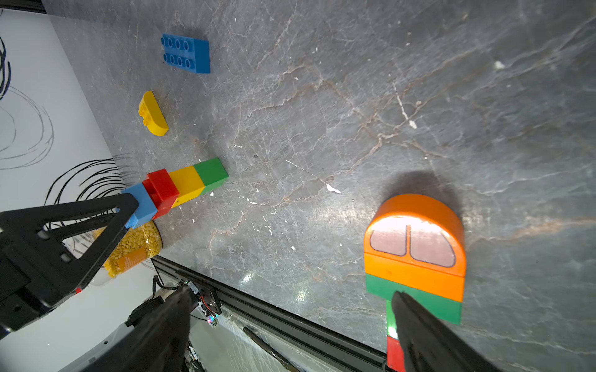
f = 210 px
<question>Are my fingertips within 40 centimeters of the blue brick located at <187, 50>? Yes or no?</question>
<answer>yes</answer>
